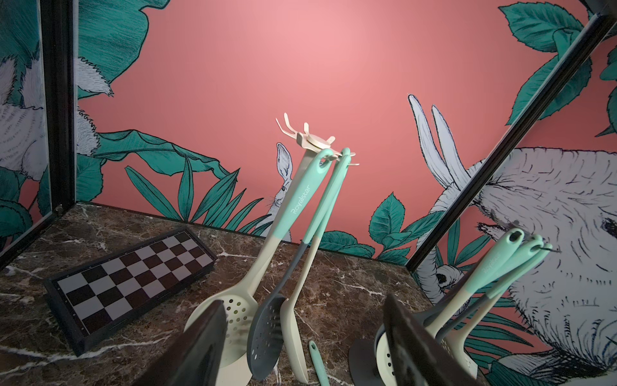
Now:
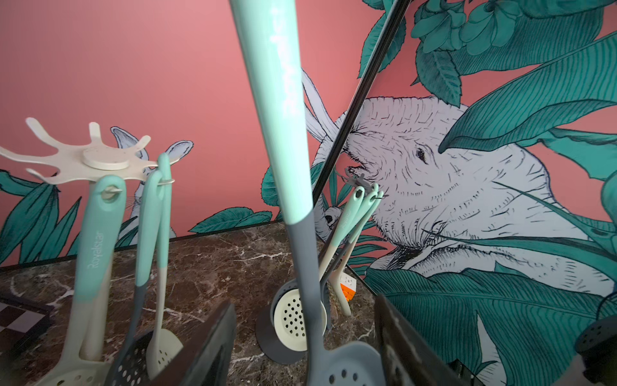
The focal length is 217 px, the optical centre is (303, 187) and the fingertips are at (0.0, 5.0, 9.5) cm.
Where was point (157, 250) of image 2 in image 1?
[322, 221]
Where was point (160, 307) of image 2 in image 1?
[300, 282]
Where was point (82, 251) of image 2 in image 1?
[292, 198]
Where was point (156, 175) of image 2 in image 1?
[347, 158]
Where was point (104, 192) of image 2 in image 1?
[322, 158]
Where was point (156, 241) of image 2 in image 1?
[326, 211]
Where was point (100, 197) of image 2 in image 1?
[319, 162]
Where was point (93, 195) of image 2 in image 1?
[316, 159]
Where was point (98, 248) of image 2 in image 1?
[302, 198]
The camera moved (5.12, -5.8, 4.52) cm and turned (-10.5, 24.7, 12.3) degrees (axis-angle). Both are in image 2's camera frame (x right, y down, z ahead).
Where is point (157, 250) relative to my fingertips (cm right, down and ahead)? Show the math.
In image 1: (322, 221)
Lens distortion: small
With the camera's turn undone = (322, 221) rotated by (10.5, -24.7, -12.3) degrees = (229, 187)
Parallax in x = 229 - 157 = 72 px
Pixels from centre = 229 - 303 = -74 px
Depth = (focal length * move right - pixels from centre * move ahead) / parallax = (217 * 5.12 - (-74) * 4.52) / 72 = (1111.04 - (-334.48)) / 72 = 1445.52 / 72 = 20.1 cm
Right of the camera ~ -13.5 cm
Down from the camera ~ 5.5 cm
From the fingertips = (right, down, depth) - fingertips = (-13.5, 5.5, 20.1) - (0.0, 5.0, 9.5) = (-13.5, 0.5, 10.6) cm
Between the fingers? no
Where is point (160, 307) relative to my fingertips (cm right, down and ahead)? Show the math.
In image 1: (300, 282)
Lens distortion: small
With the camera's turn undone = (300, 282) rotated by (10.5, -24.7, -12.3) degrees = (221, 252)
Parallax in x = 221 - 160 = 61 px
Pixels from centre = 221 - 303 = -82 px
Depth = (focal length * move right - pixels from centre * move ahead) / parallax = (217 * 5.12 - (-82) * 4.52) / 61 = (1111.04 - (-370.64)) / 61 = 1481.68 / 61 = 24.3 cm
Right of the camera ~ -16.0 cm
Down from the camera ~ 12.7 cm
From the fingertips = (right, down, depth) - fingertips = (-16.0, 12.7, 24.3) - (0.0, 5.0, 9.5) = (-16.0, 7.7, 14.8) cm
Between the fingers? no
